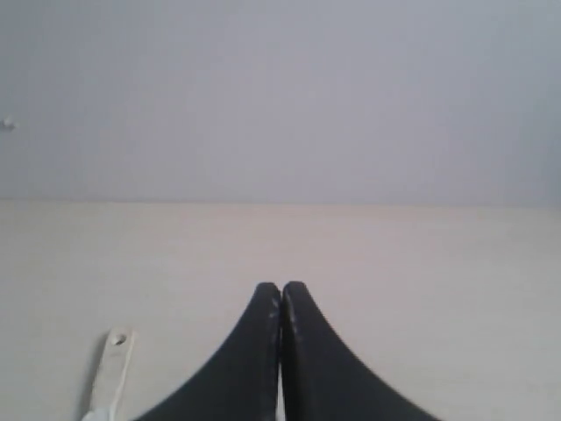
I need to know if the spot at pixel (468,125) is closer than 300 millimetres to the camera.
No.

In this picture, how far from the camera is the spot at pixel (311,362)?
I'd estimate 7.8 centimetres.

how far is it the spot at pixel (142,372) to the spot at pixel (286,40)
Around 42.7 centimetres.

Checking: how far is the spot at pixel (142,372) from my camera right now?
It's 39.4 centimetres away.

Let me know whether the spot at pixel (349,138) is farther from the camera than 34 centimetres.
Yes.

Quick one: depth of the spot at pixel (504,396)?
Roughly 37.4 centimetres.

